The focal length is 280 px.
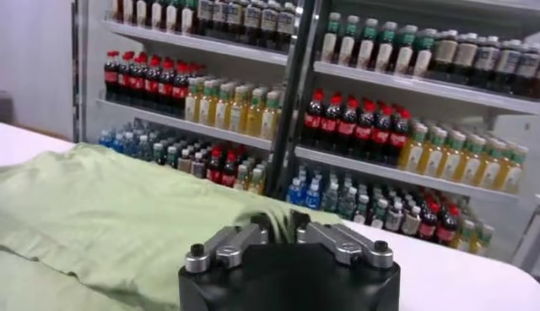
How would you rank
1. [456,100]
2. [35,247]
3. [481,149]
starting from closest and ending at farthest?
1. [35,247]
2. [481,149]
3. [456,100]

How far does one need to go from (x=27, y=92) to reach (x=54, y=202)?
96.89 inches

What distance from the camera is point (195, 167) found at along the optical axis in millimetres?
1290

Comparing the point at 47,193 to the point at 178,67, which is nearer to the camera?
the point at 47,193

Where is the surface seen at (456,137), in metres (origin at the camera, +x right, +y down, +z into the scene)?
(0.716, -0.090, 1.072)

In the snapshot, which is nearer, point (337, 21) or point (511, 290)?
point (511, 290)

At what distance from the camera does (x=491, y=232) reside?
1.10 meters

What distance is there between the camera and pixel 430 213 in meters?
1.14

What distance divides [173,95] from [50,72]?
4.913 feet

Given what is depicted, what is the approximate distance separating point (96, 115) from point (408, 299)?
1.52m

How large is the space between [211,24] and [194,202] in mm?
1023

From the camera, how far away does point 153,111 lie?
1.27m

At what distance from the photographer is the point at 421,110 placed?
4.415 feet

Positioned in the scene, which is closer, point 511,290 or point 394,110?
point 511,290

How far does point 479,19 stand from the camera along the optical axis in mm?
1155

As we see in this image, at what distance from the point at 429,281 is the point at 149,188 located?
0.42m

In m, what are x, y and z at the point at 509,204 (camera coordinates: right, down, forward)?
(0.973, 0.177, 1.128)

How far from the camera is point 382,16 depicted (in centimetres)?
123.6

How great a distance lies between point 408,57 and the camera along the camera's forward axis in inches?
42.06

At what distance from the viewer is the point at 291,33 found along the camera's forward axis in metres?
1.14

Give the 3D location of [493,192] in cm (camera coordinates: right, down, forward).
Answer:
(85.5, 12.1, 106.3)

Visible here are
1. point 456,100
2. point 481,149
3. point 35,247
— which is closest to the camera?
point 35,247

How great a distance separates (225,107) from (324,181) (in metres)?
0.57
